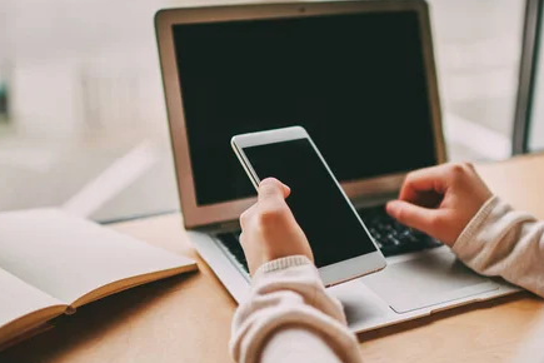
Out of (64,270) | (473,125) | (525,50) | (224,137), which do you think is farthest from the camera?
(473,125)

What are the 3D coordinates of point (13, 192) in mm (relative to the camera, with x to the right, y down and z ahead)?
(-1311, 55, 2960)

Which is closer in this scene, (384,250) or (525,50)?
(384,250)

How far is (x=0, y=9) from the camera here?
481 cm

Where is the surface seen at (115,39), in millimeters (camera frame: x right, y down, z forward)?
(-1247, -1136, 4639)

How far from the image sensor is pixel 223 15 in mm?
817

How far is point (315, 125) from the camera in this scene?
0.86m

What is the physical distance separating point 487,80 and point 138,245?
13.3 ft

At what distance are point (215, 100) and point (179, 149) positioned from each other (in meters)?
0.09

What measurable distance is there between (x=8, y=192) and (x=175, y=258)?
8.27 ft

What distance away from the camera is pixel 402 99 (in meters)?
0.90

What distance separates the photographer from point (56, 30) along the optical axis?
499 centimetres

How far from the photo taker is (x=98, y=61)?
4226 millimetres

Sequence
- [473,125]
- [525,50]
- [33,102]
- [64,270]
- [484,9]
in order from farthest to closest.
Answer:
1. [484,9]
2. [33,102]
3. [473,125]
4. [525,50]
5. [64,270]

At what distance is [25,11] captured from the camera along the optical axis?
16.6ft

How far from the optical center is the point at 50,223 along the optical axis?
79 centimetres

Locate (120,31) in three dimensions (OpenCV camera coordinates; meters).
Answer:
(-1.24, -1.22, 4.74)

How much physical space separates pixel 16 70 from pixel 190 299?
426 centimetres

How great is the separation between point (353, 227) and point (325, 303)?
190 millimetres

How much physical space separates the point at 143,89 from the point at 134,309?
11.6 ft

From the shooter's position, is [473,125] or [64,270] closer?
[64,270]

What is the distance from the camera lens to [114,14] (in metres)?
4.99

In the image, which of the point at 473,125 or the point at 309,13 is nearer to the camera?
the point at 309,13
